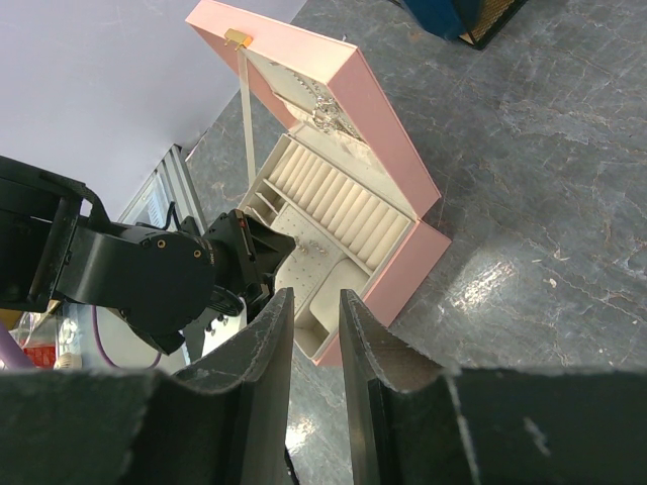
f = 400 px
The way the gold clasp at pixel (239, 37) must go, vertically in the frame, to land at the box at pixel (342, 184) is down.
compared to the box at pixel (342, 184), the gold clasp at pixel (239, 37) is more to the left in this shot.
the box at pixel (342, 184) is the destination; in depth from the camera, the gold clasp at pixel (239, 37) goes farther
